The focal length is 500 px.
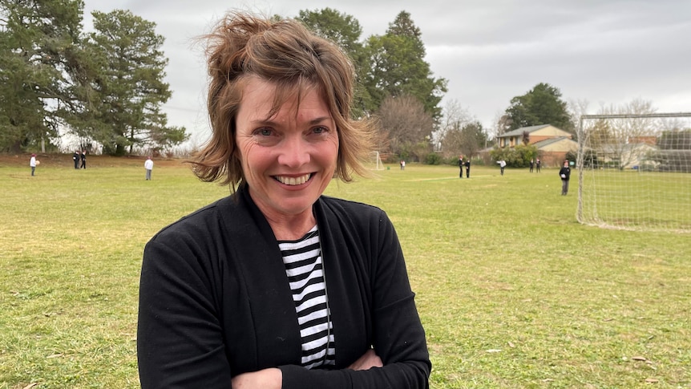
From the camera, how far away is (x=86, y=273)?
6.54 m

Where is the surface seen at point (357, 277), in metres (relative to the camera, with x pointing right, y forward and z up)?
(0.04, 1.57, -0.26)

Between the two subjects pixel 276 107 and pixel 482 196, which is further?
pixel 482 196

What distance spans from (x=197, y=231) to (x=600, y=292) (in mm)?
5838

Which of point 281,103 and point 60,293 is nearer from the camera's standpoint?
point 281,103

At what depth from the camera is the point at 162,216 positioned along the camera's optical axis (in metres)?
12.2

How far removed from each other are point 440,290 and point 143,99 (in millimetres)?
42853

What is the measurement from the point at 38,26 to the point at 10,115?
7242 mm

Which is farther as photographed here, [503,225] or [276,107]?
[503,225]

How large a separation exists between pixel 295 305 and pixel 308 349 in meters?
0.13

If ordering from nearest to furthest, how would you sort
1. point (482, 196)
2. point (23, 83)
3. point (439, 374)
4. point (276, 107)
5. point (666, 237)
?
point (276, 107)
point (439, 374)
point (666, 237)
point (482, 196)
point (23, 83)

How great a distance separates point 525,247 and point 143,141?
4269cm

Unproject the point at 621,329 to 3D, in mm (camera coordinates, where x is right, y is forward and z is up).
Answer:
(2560, 4652, -1249)

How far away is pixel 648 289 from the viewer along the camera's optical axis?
6.14 meters

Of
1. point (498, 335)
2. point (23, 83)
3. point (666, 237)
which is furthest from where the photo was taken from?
point (23, 83)

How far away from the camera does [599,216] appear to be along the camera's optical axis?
1411 centimetres

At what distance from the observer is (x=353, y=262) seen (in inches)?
62.4

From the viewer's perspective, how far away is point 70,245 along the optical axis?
27.9ft

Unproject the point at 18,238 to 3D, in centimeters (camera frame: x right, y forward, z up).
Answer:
(-588, 901, -79)

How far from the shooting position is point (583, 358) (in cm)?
399

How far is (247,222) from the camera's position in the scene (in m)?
1.47

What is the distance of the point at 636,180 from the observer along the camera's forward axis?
18922mm

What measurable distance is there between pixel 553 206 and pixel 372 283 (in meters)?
16.3
